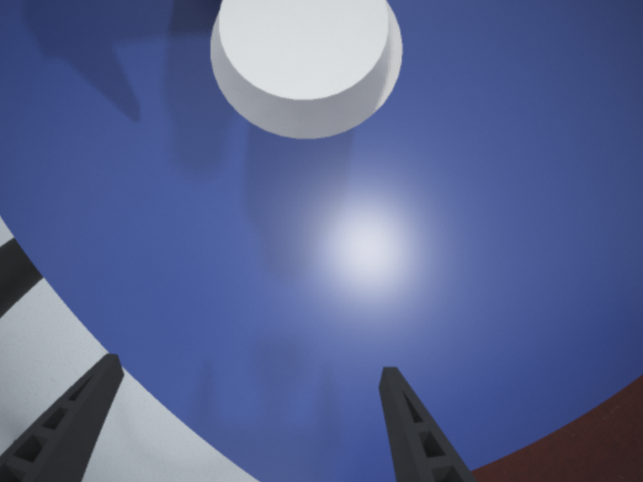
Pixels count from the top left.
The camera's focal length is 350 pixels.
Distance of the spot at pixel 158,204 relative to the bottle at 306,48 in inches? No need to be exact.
Approximately 7 inches
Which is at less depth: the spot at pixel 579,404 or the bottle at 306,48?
The bottle at 306,48
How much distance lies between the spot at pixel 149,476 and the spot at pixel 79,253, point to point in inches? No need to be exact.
Approximately 86 inches
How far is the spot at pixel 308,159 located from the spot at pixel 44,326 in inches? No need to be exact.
Approximately 61 inches
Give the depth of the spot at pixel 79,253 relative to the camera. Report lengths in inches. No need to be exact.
Approximately 8 inches
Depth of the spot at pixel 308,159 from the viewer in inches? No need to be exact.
Approximately 7 inches
